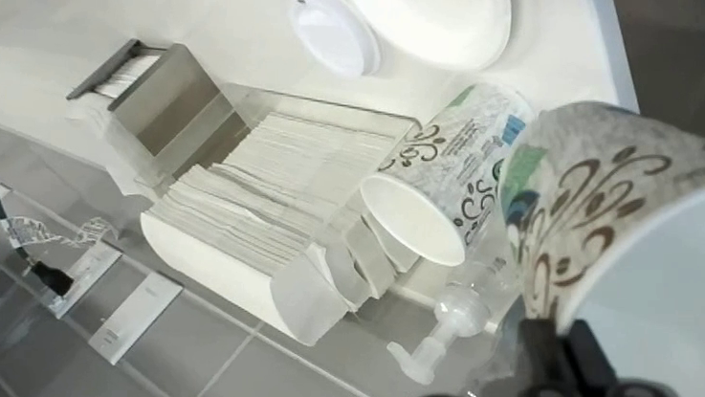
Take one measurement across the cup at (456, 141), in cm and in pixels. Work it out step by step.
True size ≈ 12.4 cm
Edges: (401, 241), (489, 84)
Size in pixels = √((489 - 401)² + (241 - 84)²) = 180 px
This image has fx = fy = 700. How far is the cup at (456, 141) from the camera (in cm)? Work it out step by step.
Depth = focal length × true size / size in pixels = 700 × 12.4 / 180 = 48.2 cm
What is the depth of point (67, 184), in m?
1.089
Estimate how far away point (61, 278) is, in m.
0.881
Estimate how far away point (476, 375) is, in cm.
53.4
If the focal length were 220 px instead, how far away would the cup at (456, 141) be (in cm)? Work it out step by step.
Depth = focal length × true size / size in pixels = 220 × 12.4 / 180 = 15.2 cm
